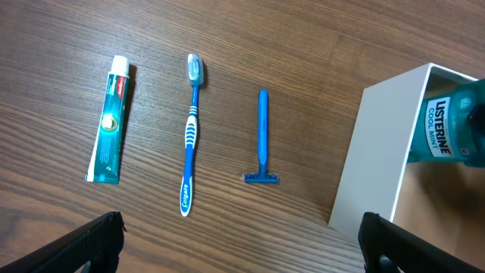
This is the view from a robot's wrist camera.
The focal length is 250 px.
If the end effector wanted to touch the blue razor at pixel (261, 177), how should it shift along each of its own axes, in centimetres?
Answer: 2 right / 10 down / 17 forward
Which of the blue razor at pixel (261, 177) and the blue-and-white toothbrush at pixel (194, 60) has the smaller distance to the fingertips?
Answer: blue razor
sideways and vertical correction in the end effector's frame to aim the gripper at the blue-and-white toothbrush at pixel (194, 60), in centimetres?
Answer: 6 left / 3 up
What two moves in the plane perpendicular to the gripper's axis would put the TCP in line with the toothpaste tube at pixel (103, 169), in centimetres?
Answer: 16 left / 8 down
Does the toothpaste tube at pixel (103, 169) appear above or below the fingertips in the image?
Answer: above
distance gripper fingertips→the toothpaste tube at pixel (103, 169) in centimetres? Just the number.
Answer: 24
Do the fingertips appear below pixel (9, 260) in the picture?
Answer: no
